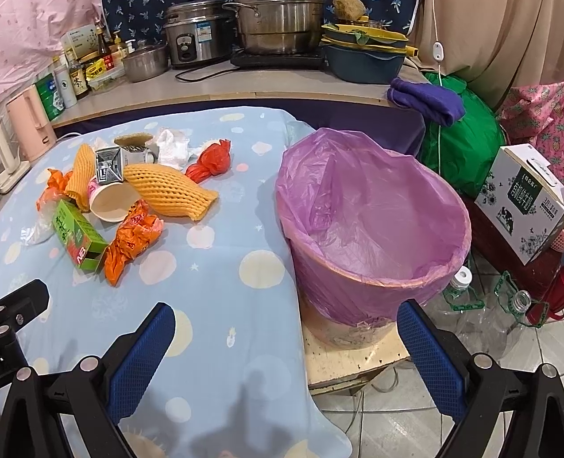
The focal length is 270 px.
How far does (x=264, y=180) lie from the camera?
0.40 m

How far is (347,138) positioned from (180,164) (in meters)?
0.27

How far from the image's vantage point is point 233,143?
46.5 cm

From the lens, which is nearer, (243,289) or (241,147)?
(243,289)

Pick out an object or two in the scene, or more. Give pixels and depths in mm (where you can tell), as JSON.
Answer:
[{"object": "purple liner", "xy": [374, 223], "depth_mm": 450}, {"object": "green bag", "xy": [462, 144], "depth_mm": 630}, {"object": "white milk box", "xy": [525, 196]}]

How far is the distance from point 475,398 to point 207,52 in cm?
105.6

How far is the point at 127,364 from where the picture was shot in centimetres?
6.8

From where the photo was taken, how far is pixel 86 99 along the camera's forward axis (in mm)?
810

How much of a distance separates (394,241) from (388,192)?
8.1 cm

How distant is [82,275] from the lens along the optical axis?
0.28m

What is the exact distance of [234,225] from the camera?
0.34m

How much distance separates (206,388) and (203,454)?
0.06 m

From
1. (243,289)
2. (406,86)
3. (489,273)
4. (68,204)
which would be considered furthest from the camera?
(489,273)

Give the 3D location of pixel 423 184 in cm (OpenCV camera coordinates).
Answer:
(21.2, -6.7, 37.0)

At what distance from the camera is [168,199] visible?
310mm

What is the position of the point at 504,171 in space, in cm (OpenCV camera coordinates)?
(62.4, -16.4, 57.1)

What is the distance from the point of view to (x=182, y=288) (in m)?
0.27

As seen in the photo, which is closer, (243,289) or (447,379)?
(447,379)
